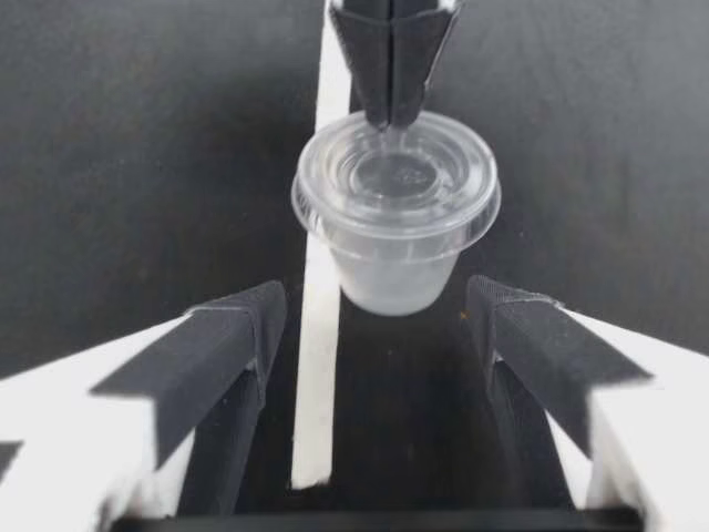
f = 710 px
Input: Guess how far the spot at pixel (318, 252) is from the lens. Measure in inches.
Output: Somewhere near 7.1 inches.
Input: depth of the spot at pixel (308, 317)
Measure in inches.
Output: It's 6.9 inches away.
Input: distance camera the spot at pixel (37, 257)
Measure in inches.
Output: Its depth is about 6.9 inches.
Input: Is the spot at pixel (300, 108) more distant from the camera than 20 inches? Answer yes or no.
Output: No
Input: Tell me the distance between the spot at pixel (318, 252) and the spot at pixel (37, 257). Measure in inches.
Output: Roughly 2.7 inches in a straight line.
